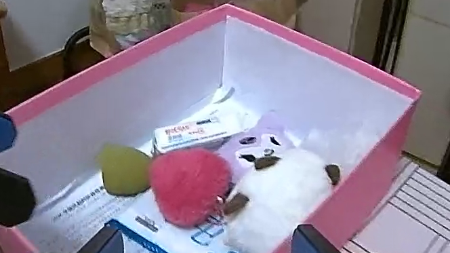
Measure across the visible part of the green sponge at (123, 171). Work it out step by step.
Physical size ~ 4.0 cm
Endpoints: (122, 194), (125, 146)
Size in the image = sqrt((125 - 122)**2 + (194 - 146)**2) = 48 px
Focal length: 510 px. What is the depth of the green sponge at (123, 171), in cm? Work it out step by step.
Distance from the camera = focal length * physical size / size in the image = 510 * 4.0 / 48 = 42.5 cm
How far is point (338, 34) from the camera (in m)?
1.361
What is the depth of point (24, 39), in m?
1.574
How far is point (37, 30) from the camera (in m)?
1.583
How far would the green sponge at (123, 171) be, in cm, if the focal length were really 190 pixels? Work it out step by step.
Distance from the camera = focal length * physical size / size in the image = 190 * 4.0 / 48 = 15.8 cm
